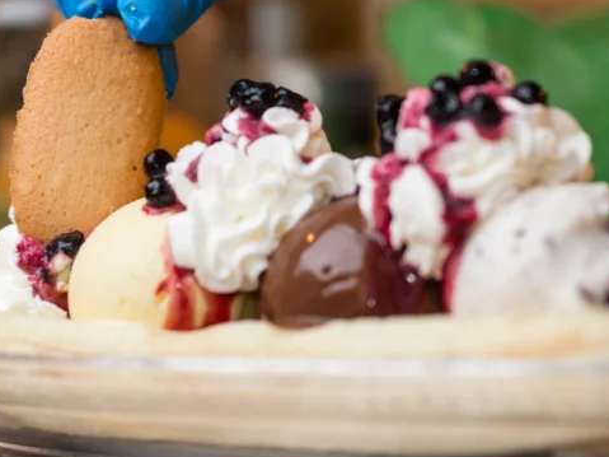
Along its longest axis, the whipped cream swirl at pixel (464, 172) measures 5 cm.
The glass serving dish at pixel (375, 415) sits 42 cm from the camera.
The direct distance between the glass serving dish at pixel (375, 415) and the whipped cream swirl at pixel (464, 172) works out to 6 cm.
